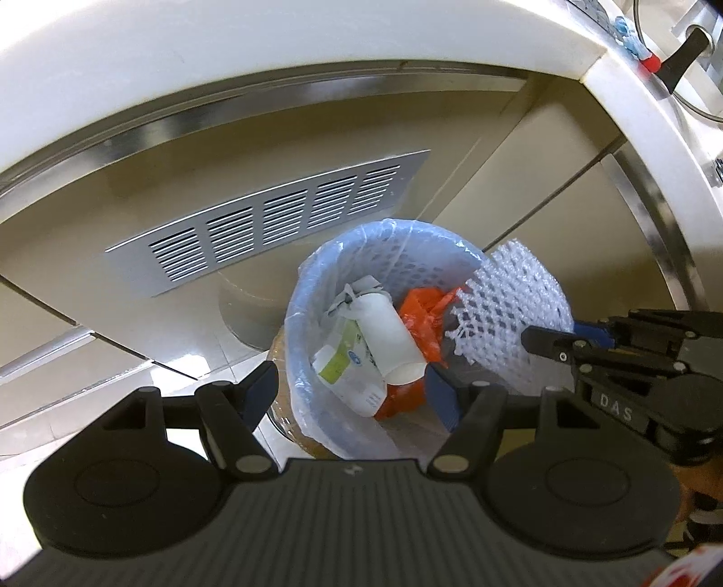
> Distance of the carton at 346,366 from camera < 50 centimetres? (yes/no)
Yes
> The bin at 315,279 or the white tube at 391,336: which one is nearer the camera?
The bin
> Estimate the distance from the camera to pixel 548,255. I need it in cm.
~28.5 centimetres
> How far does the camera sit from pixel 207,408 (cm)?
~8.3 centimetres
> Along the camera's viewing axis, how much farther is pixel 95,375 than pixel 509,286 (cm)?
~10.0 centimetres
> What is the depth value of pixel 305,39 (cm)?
~8.0 centimetres
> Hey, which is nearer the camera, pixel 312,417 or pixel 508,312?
Pixel 508,312
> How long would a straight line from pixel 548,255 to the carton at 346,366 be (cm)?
~21.6 centimetres
